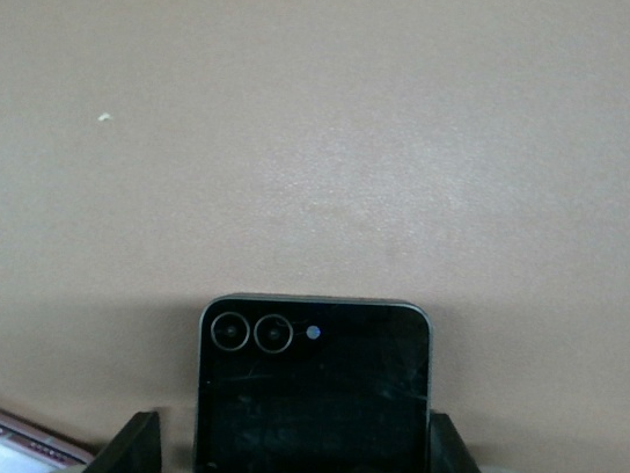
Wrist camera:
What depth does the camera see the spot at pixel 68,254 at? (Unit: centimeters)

Around 15.2 centimetres

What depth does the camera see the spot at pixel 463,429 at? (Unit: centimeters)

Around 14.4 centimetres

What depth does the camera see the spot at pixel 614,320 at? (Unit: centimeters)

Around 14.3 centimetres

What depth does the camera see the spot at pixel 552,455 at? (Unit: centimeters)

Around 14.2 centimetres

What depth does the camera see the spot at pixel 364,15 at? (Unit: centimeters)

Around 15.1 centimetres

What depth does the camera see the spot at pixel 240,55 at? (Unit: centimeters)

Around 15.2 centimetres

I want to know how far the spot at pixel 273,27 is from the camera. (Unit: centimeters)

Around 15.2 centimetres

